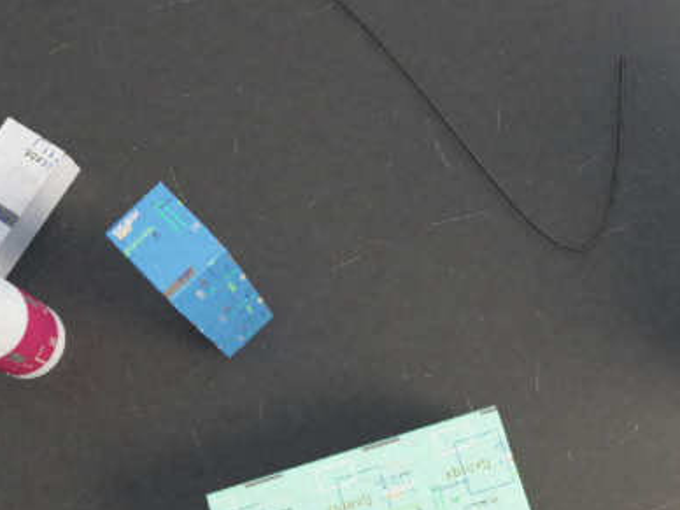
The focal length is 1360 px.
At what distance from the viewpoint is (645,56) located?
2.776 feet

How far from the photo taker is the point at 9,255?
83.2 cm

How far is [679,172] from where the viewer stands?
2.718ft

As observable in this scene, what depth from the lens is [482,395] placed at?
2.652 ft

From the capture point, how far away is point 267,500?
70.9 cm

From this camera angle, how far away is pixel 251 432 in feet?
2.670

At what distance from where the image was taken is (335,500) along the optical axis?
707mm

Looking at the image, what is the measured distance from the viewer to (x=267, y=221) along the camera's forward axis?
84.1 cm
